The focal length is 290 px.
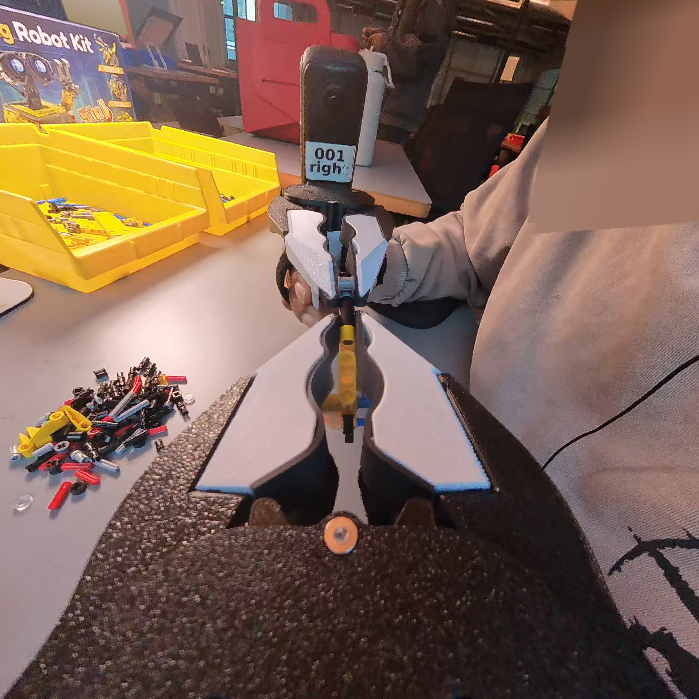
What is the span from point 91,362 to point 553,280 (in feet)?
1.334

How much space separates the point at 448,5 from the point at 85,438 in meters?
1.912

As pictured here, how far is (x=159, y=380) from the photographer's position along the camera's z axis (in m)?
0.254

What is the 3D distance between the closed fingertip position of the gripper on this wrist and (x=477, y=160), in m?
1.145

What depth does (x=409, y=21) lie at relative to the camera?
1.264 metres

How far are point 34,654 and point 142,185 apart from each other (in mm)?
519

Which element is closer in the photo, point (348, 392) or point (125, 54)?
point (348, 392)

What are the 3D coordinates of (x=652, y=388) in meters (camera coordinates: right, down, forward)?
(0.172, 0.022, 0.167)

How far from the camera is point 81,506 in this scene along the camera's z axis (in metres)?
0.180

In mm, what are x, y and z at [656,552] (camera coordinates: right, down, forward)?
(160, 106, 153)

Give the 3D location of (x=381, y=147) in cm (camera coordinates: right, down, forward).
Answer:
(14.1, -89.8, 130.3)

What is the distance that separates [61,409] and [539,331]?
0.370 m

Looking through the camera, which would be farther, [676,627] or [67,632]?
[676,627]

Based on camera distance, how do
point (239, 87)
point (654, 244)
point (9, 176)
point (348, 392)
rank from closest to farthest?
point (348, 392) → point (654, 244) → point (9, 176) → point (239, 87)

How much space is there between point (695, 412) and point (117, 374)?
0.387 m

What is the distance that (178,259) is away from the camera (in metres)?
0.417

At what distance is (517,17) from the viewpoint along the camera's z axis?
435.7 cm

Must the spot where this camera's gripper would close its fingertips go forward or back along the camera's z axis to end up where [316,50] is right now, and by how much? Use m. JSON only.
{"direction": "forward", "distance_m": 0.036}

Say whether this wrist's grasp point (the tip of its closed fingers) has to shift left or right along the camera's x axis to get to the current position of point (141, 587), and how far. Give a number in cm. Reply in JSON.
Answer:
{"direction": "left", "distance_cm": 3.3}

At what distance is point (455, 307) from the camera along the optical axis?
0.441 meters

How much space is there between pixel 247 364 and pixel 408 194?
2.009 feet

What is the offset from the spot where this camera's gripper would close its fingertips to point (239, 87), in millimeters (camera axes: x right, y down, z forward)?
(-318, -745, 696)

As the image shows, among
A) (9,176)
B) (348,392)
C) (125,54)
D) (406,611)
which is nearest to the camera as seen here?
(406,611)

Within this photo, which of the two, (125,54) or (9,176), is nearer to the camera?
(9,176)

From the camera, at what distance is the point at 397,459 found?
0.228 ft

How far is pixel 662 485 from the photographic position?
15.4cm

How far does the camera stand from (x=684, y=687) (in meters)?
0.136
